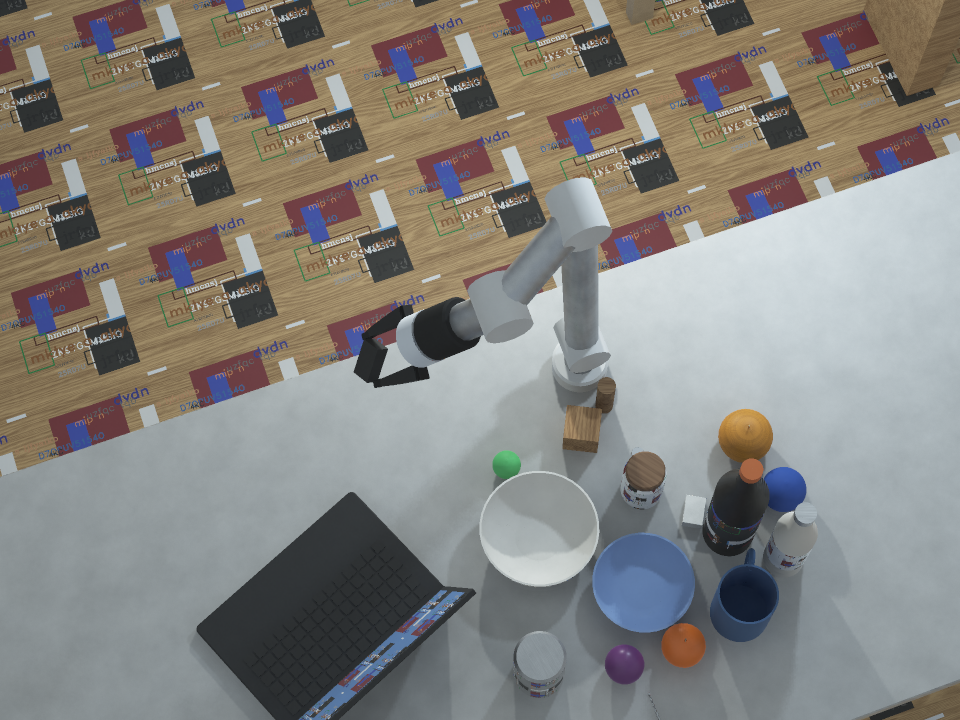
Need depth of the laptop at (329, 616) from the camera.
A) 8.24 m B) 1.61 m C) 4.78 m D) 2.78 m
D) 2.78 m
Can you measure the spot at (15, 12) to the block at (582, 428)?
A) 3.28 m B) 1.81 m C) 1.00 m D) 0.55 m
B) 1.81 m
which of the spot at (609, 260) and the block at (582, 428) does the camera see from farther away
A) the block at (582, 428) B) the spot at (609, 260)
B) the spot at (609, 260)
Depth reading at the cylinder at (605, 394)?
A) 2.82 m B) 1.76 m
A) 2.82 m
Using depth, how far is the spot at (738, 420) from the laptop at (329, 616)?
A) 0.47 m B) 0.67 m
B) 0.67 m
